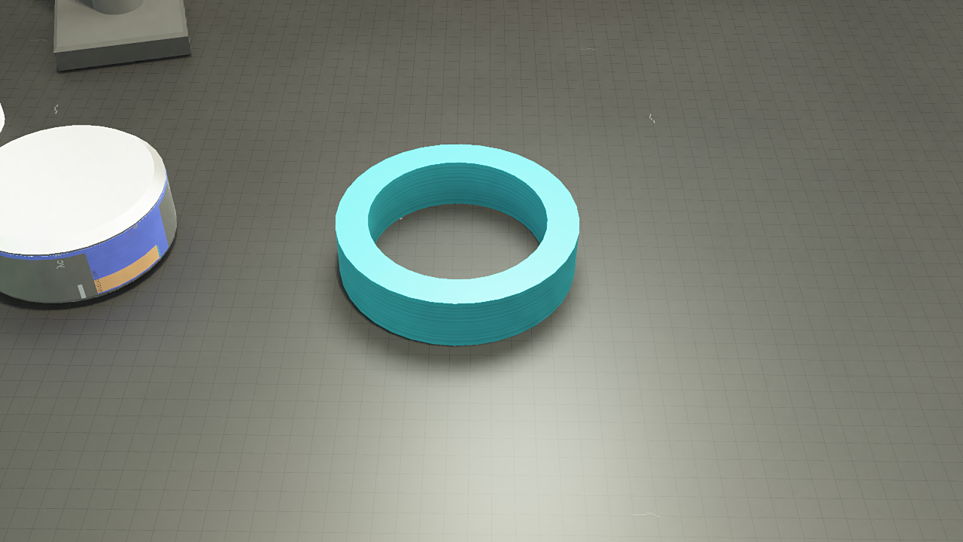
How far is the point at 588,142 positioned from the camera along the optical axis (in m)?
0.534

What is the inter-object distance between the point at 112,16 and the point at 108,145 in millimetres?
149

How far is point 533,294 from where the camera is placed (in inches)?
16.84

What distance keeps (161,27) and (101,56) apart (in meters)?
0.035

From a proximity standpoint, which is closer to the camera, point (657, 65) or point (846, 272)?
point (846, 272)

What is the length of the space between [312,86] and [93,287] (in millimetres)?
177

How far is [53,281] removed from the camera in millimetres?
433

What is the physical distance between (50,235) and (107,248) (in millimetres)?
22

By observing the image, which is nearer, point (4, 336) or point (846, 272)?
point (4, 336)

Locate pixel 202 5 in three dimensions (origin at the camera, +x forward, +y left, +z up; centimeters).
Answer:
(62.5, 16.2, 15.4)

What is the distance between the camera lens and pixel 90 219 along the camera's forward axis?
0.433 metres

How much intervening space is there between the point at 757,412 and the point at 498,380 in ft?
0.327

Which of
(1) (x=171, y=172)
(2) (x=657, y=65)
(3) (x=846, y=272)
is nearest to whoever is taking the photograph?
(3) (x=846, y=272)

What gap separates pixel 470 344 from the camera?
1.422 feet

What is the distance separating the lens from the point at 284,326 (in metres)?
0.440

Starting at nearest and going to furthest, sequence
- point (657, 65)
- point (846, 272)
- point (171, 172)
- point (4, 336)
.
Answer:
point (4, 336) → point (846, 272) → point (171, 172) → point (657, 65)

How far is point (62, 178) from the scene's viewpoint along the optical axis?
452mm

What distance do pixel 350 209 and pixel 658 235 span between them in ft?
0.455

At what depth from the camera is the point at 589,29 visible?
0.613 m

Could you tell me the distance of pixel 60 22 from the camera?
0.580 m

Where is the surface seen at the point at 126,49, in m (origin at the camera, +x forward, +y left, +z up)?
(0.571, 0.189, 0.118)

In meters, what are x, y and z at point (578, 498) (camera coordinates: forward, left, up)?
(0.381, -0.034, -0.081)

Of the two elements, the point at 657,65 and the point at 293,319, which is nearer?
the point at 293,319
